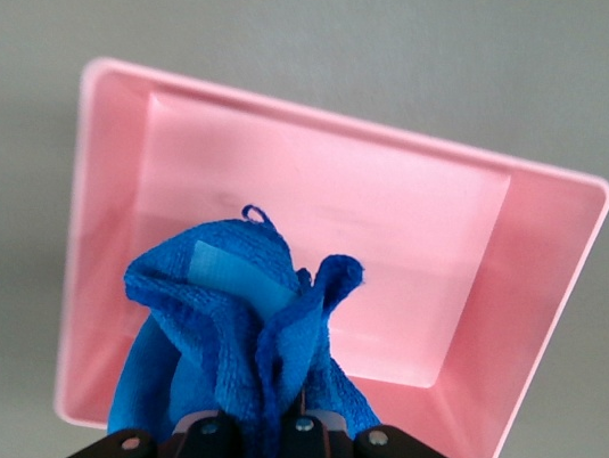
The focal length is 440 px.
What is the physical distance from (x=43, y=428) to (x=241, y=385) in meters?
0.393

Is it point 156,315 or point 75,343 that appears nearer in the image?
point 156,315

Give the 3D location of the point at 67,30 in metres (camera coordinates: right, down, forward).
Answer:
(-0.169, -0.142, 0.309)

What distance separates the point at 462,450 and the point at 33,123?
420 millimetres

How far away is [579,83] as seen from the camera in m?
0.340

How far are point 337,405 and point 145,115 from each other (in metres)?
0.272

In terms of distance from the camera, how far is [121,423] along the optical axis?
0.524 ft

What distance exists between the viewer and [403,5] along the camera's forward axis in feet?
1.039

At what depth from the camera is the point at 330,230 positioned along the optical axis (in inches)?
14.28

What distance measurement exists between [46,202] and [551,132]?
40.5 centimetres

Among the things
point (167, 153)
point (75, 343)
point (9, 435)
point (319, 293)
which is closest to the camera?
point (319, 293)

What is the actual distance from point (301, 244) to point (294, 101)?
0.113m

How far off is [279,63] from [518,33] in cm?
17.8

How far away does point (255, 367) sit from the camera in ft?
0.420

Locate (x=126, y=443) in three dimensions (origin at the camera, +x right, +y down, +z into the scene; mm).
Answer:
(-44, 53, 107)

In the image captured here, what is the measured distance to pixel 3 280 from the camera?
14.26 inches

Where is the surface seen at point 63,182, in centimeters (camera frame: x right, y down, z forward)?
(-19.0, -3.6, 34.1)

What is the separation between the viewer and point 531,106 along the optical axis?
344 mm

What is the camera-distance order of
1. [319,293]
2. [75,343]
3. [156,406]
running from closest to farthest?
[319,293]
[156,406]
[75,343]

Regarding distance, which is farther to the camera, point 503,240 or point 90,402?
point 503,240

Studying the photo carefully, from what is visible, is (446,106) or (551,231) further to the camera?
(446,106)

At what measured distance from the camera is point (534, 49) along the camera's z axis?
33.1 centimetres

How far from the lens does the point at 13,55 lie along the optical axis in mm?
311
